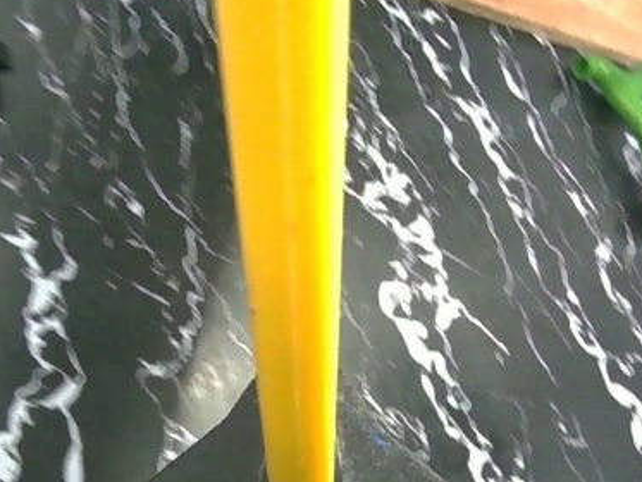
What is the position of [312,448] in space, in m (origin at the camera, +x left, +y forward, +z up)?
(0.001, 0.068, -0.019)

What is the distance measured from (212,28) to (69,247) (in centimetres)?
16.5

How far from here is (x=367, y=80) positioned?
0.480 m

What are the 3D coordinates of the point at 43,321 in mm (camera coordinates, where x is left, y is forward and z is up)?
(119, 318, -35)

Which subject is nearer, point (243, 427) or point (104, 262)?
point (243, 427)

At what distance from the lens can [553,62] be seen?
0.594 meters

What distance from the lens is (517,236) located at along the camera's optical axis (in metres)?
0.491

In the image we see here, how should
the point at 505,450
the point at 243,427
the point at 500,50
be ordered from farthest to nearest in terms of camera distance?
the point at 500,50
the point at 505,450
the point at 243,427

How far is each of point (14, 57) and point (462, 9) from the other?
0.331 m

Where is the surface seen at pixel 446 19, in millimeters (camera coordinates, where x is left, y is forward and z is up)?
(-91, 546, 159)

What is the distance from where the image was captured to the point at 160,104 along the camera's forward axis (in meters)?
0.394

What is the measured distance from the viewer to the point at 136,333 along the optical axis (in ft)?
1.102

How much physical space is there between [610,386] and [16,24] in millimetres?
407

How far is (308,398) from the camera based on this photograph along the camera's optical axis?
6.1 centimetres

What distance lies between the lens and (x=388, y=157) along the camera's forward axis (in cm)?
46.2

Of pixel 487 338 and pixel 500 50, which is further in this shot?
pixel 500 50

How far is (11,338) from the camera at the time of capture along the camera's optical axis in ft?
1.010

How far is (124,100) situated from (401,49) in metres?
0.207

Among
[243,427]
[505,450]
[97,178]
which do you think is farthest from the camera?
[505,450]

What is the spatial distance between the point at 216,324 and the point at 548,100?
0.340m

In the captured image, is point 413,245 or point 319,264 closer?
point 319,264

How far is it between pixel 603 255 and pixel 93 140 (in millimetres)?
356

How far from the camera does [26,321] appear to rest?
1.031ft
